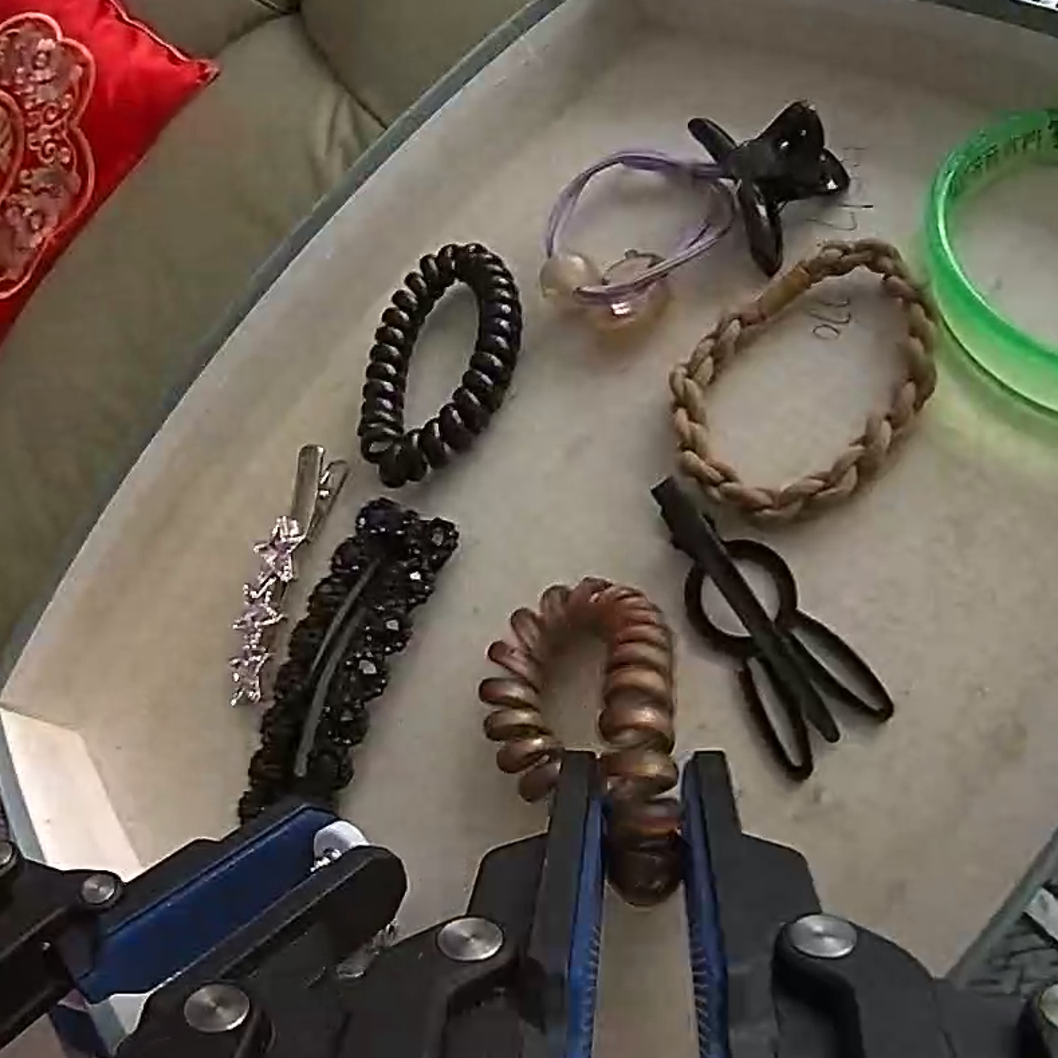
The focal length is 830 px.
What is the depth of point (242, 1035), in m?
0.06
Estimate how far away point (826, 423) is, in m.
0.15
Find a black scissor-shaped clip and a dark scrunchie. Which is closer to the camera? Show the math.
Black scissor-shaped clip: at (793, 660), depth: about 13.5 cm
Dark scrunchie: at (398, 453), depth: about 17.2 cm
Compare the depths: 13.5 < 17.2
Answer: black scissor-shaped clip
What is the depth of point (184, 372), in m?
0.19
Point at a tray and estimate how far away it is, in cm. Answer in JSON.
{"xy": [1025, 574], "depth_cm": 12.8}
